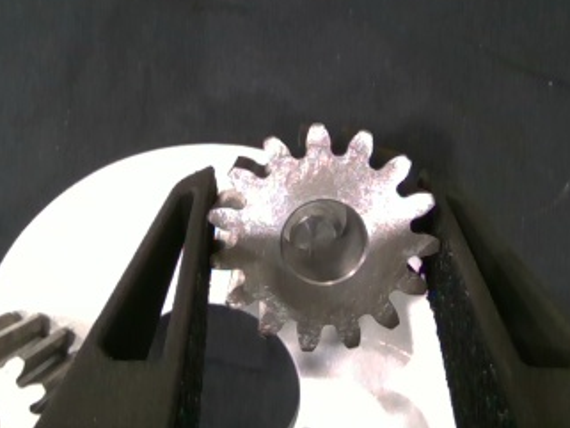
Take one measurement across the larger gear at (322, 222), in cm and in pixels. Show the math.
Actual size ≈ 3.7 cm
Opposite edges: (315, 125), (331, 323)
Size in pixels = √((331 − 315)² + (323 − 125)²) = 199 px
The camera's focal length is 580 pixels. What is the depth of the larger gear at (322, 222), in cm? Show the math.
Depth = focal length × actual size ÷ size in pixels = 580 × 3.7 ÷ 199 = 10.8 cm
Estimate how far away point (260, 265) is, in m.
0.106
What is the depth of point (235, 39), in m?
0.162
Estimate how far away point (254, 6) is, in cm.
16.1
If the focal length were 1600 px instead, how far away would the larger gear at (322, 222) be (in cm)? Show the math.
Depth = focal length × actual size ÷ size in pixels = 1600 × 3.7 ÷ 199 = 29.7 cm
